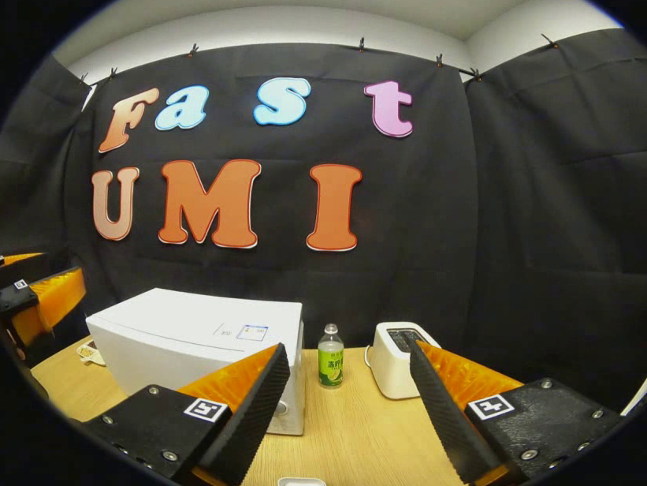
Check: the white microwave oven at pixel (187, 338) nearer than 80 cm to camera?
yes
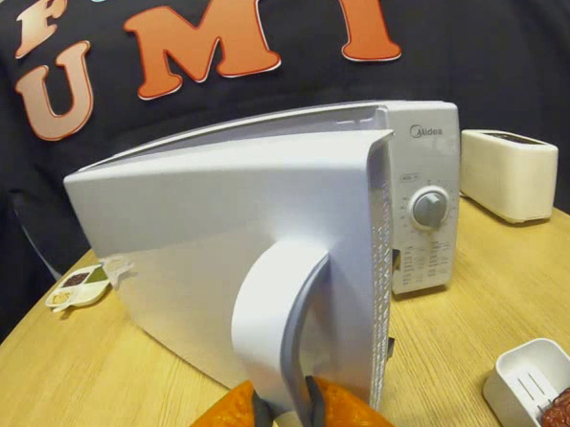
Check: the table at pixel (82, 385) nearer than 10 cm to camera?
no
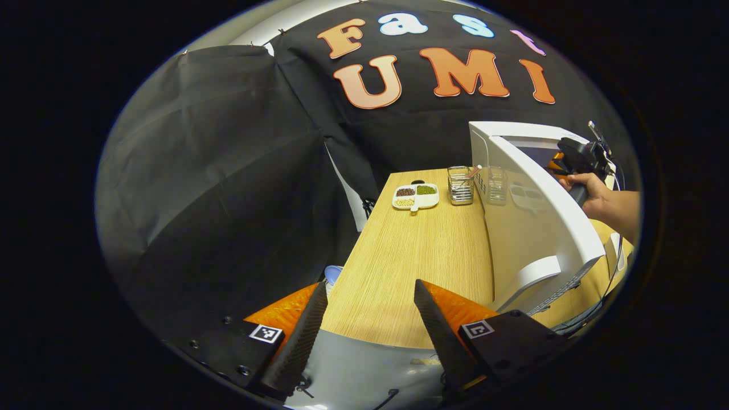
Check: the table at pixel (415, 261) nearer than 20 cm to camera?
no
